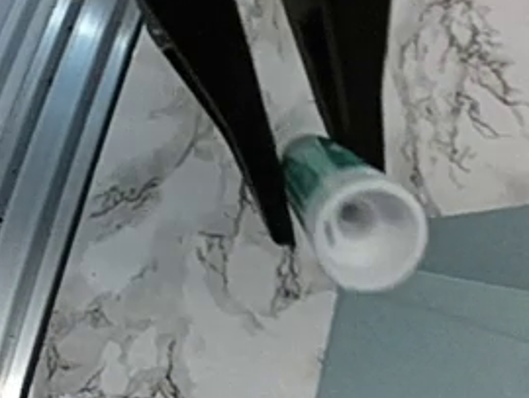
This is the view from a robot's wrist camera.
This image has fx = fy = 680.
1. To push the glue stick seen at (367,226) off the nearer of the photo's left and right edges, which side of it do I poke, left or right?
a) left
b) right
a)
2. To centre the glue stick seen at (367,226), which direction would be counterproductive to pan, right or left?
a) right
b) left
b)
